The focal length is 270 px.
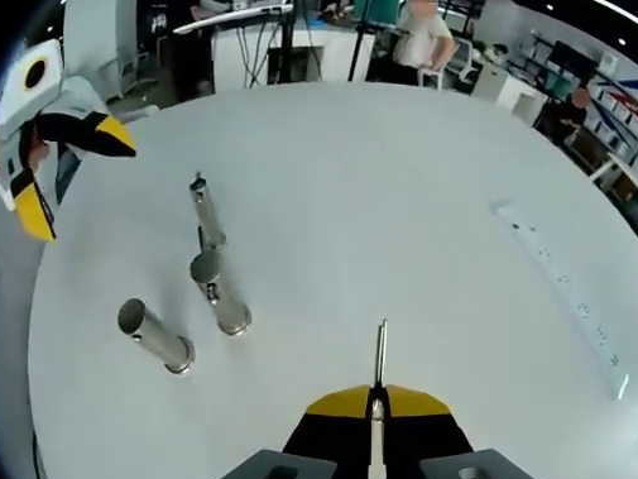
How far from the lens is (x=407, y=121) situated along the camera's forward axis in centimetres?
41.7

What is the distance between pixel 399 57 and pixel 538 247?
2046 millimetres

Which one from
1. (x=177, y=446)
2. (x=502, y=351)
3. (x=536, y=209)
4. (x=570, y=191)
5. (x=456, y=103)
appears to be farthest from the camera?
(x=456, y=103)

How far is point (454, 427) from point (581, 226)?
0.48 m

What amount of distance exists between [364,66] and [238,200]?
2.02 m

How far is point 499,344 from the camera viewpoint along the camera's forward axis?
16.9cm

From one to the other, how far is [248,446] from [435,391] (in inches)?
5.10

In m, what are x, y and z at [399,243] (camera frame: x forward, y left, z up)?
(0.233, -0.072, -0.003)

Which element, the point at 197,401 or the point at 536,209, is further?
the point at 536,209

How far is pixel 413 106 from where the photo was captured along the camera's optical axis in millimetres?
479

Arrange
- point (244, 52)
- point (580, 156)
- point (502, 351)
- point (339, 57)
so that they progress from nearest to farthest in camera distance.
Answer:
point (502, 351), point (244, 52), point (339, 57), point (580, 156)

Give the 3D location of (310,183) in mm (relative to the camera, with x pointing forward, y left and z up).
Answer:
(278, 10, 58)

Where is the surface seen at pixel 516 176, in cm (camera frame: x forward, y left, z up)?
(35.4, -32.4, 11.8)

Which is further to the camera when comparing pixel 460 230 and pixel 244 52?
pixel 244 52

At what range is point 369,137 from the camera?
0.36 m

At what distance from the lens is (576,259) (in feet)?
0.79

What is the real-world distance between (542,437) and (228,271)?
11.57 inches

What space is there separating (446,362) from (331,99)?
46.0 centimetres

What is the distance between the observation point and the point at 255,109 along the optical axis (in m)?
0.41

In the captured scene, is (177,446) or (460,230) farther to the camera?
(460,230)

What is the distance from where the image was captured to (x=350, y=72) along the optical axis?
1.56 m

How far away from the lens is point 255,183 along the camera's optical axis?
0.27 meters

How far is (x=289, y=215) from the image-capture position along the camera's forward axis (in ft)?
0.81
